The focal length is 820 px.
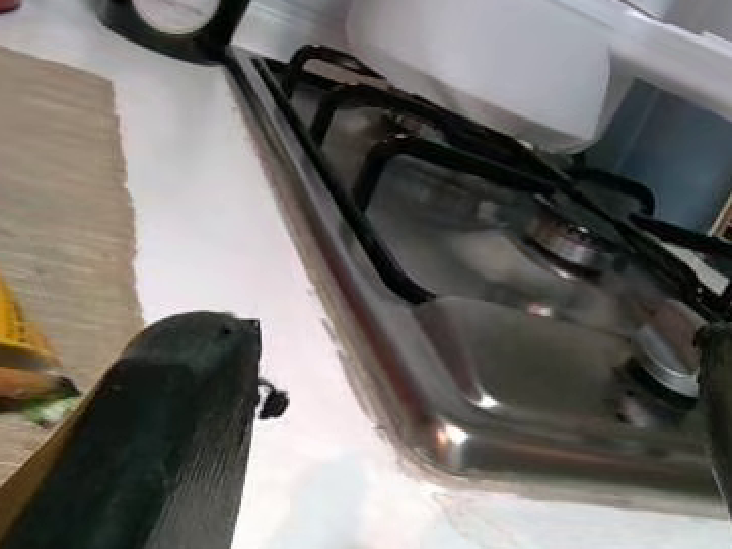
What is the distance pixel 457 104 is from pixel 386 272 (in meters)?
0.205

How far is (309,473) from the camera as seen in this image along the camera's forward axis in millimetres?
184

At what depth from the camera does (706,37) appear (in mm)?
435

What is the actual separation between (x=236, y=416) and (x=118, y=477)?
0.027 meters

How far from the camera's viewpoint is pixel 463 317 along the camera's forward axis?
10.19 inches

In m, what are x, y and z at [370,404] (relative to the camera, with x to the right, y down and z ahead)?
(0.002, 0.034, 0.220)

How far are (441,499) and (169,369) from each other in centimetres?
12.8

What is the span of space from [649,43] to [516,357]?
275 millimetres

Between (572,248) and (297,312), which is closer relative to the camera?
(297,312)

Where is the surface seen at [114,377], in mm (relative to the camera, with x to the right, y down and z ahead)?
(-23, 9, 77)

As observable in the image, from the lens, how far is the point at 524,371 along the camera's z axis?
24.1 centimetres

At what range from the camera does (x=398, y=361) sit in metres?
0.233

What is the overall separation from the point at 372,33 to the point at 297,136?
9.9cm

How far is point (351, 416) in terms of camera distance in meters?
0.212

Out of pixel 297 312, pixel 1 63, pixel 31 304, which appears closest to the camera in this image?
pixel 31 304

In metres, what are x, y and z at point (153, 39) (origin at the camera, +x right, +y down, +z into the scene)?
(-0.132, -0.148, 0.521)

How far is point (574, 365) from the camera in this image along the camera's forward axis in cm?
25.8

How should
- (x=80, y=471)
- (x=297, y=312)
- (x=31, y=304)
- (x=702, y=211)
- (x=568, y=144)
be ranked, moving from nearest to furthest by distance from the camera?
1. (x=80, y=471)
2. (x=31, y=304)
3. (x=297, y=312)
4. (x=568, y=144)
5. (x=702, y=211)

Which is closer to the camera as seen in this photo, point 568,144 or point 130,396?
point 130,396

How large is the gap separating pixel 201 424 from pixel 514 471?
5.94 inches

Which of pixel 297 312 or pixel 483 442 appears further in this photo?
pixel 297 312

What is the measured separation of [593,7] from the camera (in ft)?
1.435

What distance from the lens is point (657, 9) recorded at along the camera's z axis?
0.456 m
